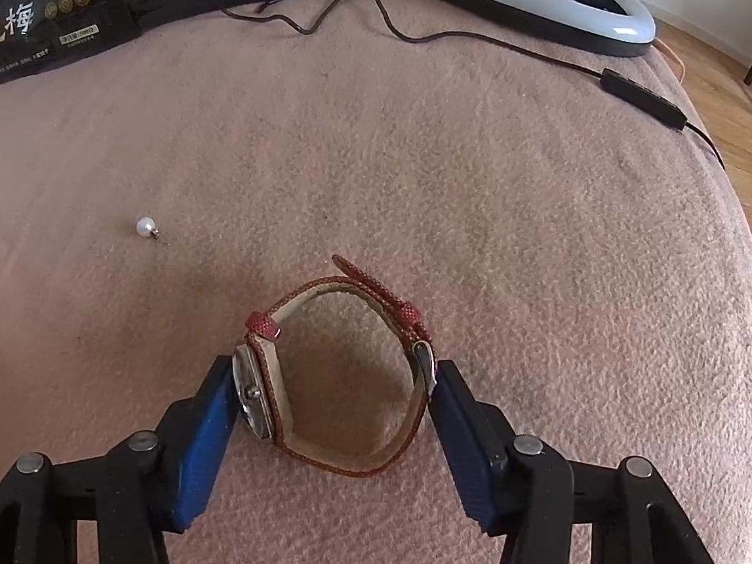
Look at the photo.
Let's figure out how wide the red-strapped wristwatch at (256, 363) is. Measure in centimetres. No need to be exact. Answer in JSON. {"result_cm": 6}
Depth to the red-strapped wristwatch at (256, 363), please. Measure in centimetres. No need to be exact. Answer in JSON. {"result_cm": 11}
